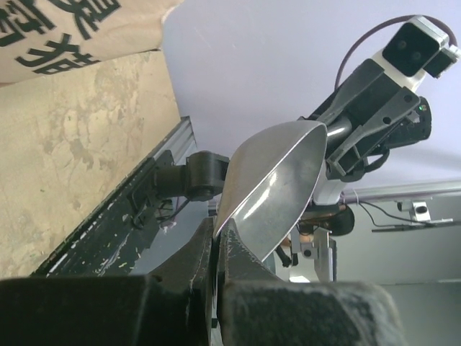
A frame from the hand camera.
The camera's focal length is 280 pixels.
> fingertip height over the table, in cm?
23.3 cm
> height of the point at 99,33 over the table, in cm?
19.6 cm
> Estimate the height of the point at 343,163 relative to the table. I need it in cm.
32.7 cm
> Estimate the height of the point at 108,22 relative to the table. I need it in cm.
20.1 cm
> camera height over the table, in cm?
27.3 cm
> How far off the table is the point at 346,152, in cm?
33.0 cm
